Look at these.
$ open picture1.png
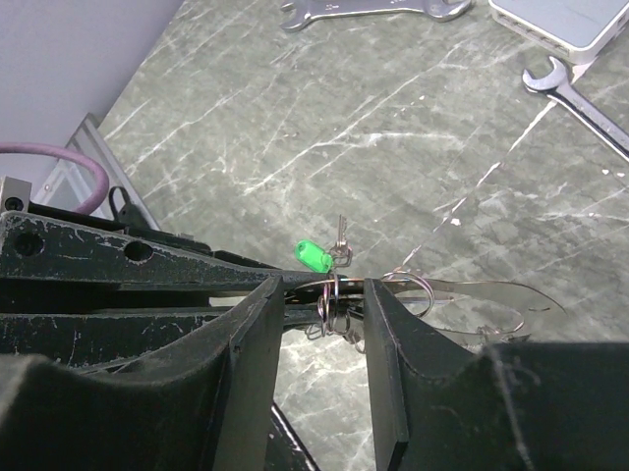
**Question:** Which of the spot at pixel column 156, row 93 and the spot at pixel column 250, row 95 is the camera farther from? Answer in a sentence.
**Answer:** Between the spot at pixel column 156, row 93 and the spot at pixel column 250, row 95, the object deeper in the scene is the spot at pixel column 156, row 93.

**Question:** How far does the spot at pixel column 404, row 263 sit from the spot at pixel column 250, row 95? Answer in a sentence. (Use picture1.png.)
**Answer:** The distance separating the spot at pixel column 250, row 95 and the spot at pixel column 404, row 263 is roughly 0.286 m.

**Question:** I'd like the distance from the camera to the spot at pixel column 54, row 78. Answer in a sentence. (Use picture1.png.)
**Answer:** The photo places the spot at pixel column 54, row 78 at a depth of 0.611 m.

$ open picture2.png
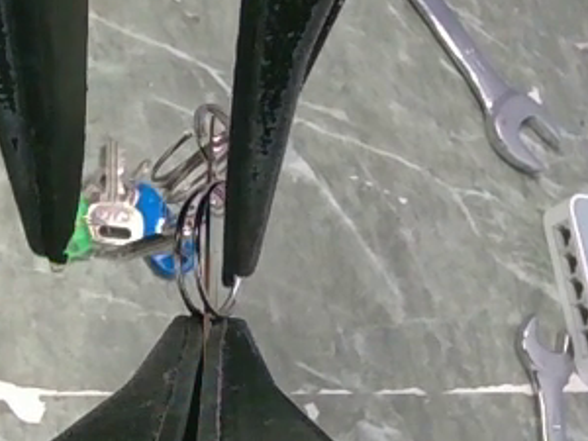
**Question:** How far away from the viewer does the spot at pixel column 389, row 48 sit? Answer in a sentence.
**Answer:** The distance between the lens and the spot at pixel column 389, row 48 is 0.489 m.

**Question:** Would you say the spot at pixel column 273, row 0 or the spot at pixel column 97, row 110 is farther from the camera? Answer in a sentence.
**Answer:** Of the spot at pixel column 273, row 0 and the spot at pixel column 97, row 110, the more remote from the camera is the spot at pixel column 97, row 110.

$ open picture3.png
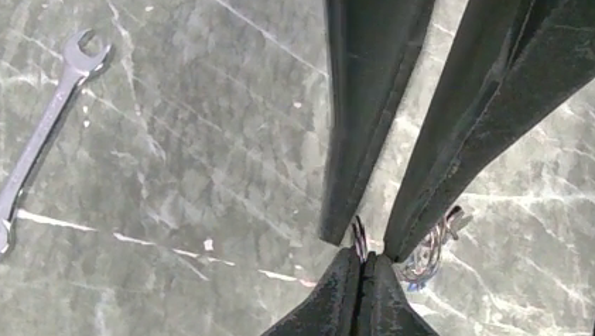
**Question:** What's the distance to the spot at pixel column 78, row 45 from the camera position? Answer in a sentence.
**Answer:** The spot at pixel column 78, row 45 appears at a camera distance of 0.458 m.

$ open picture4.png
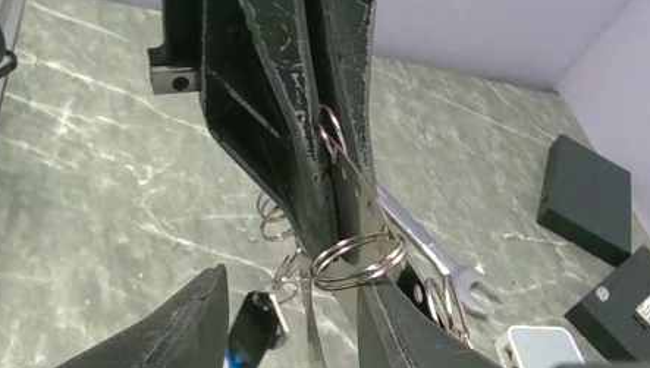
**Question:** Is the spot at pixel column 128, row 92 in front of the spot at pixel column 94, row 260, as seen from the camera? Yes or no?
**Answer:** No

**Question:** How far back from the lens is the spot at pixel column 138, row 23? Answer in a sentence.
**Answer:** The distance from the camera to the spot at pixel column 138, row 23 is 0.679 m.

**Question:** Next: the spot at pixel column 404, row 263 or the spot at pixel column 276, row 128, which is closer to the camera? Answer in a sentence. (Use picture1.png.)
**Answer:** Of the spot at pixel column 404, row 263 and the spot at pixel column 276, row 128, the camera is closer to the spot at pixel column 404, row 263.

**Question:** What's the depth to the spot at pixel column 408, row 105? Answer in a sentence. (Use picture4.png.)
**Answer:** The distance between the lens and the spot at pixel column 408, row 105 is 0.756 m.

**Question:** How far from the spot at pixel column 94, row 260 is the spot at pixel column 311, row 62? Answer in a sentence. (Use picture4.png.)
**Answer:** A string stretched from the spot at pixel column 311, row 62 to the spot at pixel column 94, row 260 would measure 0.333 m.

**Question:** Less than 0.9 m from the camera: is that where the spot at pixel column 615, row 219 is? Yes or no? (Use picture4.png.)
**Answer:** Yes

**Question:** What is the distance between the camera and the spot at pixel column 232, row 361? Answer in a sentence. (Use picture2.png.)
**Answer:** From the lens, the spot at pixel column 232, row 361 is about 0.118 m away.

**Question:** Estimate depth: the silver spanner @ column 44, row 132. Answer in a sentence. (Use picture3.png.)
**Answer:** The depth of the silver spanner @ column 44, row 132 is 0.444 m.

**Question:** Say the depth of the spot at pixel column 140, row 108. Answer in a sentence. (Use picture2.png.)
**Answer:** The spot at pixel column 140, row 108 is at a depth of 0.399 m.

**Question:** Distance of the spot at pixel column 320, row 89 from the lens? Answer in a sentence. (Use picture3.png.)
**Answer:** The spot at pixel column 320, row 89 sits 0.427 m from the camera.

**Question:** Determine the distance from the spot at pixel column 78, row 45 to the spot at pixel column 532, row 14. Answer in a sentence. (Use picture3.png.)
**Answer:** A straight line from the spot at pixel column 78, row 45 to the spot at pixel column 532, row 14 would be 0.413 m long.

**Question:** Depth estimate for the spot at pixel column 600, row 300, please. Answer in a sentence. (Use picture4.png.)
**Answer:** The spot at pixel column 600, row 300 is at a depth of 0.603 m.

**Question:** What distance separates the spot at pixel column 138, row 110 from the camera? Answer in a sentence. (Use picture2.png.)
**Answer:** Looking through the camera, the spot at pixel column 138, row 110 is about 0.399 m away.

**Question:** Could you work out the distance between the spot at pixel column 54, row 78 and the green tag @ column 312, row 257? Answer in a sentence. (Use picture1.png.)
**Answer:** From the spot at pixel column 54, row 78 to the green tag @ column 312, row 257 it is 0.468 m.

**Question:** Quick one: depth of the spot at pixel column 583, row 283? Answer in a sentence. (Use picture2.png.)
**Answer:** The camera sees the spot at pixel column 583, row 283 at a depth of 0.463 m.

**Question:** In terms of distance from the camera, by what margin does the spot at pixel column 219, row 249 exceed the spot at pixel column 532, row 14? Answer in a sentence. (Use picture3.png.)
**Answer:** The spot at pixel column 219, row 249 sits deeper in the scene than the spot at pixel column 532, row 14, by 0.312 m.

